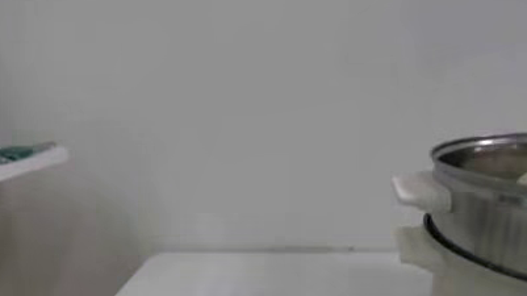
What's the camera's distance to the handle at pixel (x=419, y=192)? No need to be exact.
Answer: About 38 cm from the camera.
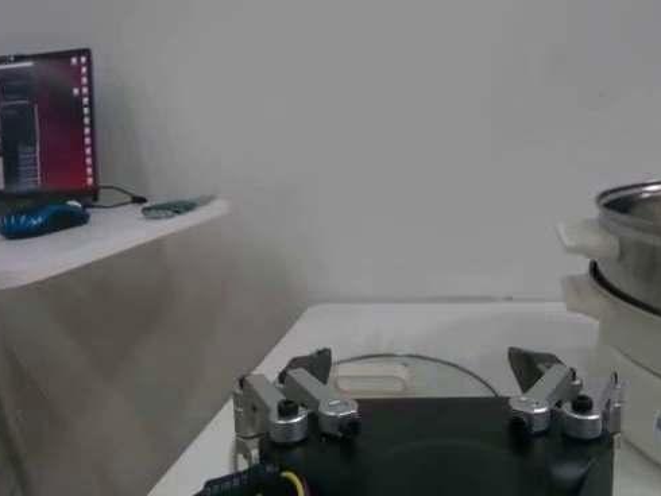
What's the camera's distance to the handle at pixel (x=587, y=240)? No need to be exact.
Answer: About 39 cm from the camera.
